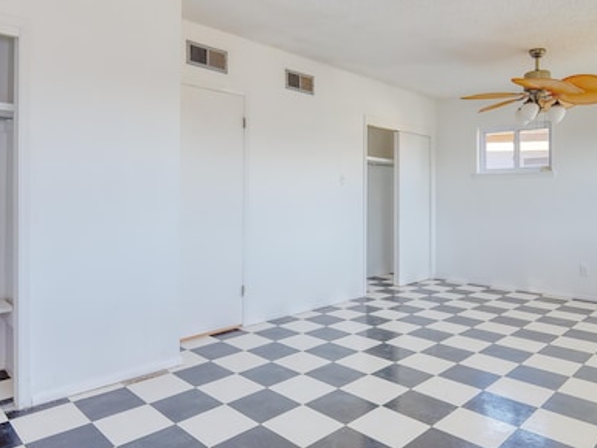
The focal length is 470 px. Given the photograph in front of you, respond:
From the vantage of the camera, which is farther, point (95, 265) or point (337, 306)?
point (337, 306)

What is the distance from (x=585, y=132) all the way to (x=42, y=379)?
18.9ft

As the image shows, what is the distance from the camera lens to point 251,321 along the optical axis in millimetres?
4303

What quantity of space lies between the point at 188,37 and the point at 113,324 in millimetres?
2236

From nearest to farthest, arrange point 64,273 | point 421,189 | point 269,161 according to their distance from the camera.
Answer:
point 64,273, point 269,161, point 421,189

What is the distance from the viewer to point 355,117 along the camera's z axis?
5.27 m

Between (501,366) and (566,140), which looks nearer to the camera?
(501,366)

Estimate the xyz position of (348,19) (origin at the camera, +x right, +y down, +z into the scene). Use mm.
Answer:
(382, -1580, 3587)

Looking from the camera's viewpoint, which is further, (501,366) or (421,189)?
(421,189)

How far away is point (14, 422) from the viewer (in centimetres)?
246

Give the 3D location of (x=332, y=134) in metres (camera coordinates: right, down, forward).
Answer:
(0.36, -0.96, 5.00)

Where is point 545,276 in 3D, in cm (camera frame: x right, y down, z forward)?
(298, 63, 578)

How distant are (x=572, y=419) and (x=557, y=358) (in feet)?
3.32

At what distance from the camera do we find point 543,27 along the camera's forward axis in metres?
3.65

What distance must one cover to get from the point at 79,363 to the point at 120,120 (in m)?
1.50

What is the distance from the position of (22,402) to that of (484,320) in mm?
3841

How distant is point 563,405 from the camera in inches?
108

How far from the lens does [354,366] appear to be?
10.9 ft

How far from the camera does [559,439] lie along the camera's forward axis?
2.37 meters

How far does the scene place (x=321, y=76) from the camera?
484cm

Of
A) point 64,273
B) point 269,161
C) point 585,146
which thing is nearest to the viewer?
point 64,273

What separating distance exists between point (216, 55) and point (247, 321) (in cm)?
233

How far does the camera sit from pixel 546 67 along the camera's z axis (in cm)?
479
